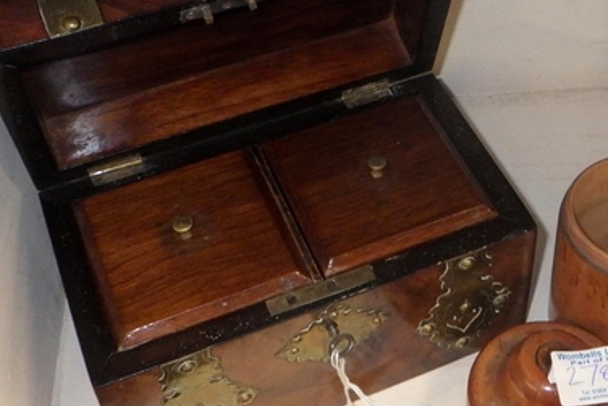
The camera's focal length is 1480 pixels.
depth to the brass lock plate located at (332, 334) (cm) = 64.5
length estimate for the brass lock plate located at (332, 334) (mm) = 52
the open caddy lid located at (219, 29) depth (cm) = 67.0
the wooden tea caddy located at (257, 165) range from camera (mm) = 680
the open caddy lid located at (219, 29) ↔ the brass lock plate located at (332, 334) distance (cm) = 14.7
